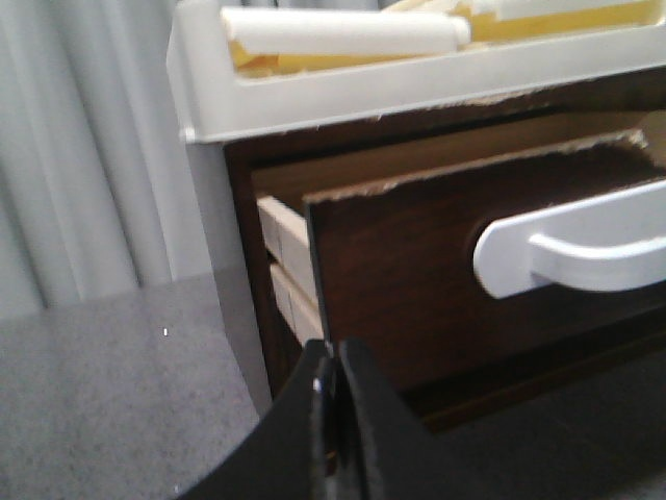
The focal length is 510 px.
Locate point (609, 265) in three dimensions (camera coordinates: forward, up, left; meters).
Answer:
(0.162, -0.011, -0.086)

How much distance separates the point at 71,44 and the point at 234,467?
2.428ft

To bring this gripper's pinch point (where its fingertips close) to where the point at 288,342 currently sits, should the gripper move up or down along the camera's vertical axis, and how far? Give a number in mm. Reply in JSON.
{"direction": "down", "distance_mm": 29}

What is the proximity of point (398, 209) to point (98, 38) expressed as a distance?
0.66 meters

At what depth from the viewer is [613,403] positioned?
1.119 feet

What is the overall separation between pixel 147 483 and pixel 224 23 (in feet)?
0.95

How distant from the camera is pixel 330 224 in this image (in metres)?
0.16

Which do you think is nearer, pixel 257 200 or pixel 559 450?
pixel 257 200

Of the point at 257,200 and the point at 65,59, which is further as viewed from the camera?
the point at 65,59

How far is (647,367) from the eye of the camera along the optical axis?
0.37 metres

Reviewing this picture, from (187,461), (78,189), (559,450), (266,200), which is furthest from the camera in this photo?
(78,189)

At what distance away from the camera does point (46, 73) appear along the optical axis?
0.65 m

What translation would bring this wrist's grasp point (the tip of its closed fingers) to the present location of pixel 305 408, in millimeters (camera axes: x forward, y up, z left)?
(-35, 4, 4)

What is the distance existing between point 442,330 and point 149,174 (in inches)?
24.76

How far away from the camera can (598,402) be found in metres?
0.34

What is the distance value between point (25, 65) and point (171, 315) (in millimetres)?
358

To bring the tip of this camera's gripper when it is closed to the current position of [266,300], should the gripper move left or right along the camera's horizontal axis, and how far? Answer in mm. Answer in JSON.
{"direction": "left", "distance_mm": 35}

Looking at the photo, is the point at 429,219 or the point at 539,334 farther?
the point at 539,334

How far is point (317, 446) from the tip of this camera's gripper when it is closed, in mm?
44

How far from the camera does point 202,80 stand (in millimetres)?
262

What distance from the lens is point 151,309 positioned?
0.65 metres

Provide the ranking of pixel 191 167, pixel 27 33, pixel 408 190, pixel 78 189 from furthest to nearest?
pixel 78 189, pixel 27 33, pixel 191 167, pixel 408 190

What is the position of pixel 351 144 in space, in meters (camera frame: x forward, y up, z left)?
(0.276, 0.046, -0.009)

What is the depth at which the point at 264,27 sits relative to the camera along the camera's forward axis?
0.26 m

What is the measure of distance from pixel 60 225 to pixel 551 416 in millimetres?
638

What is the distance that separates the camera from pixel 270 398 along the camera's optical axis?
0.29m

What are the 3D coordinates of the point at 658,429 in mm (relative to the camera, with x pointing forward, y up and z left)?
(312, -121, -196)
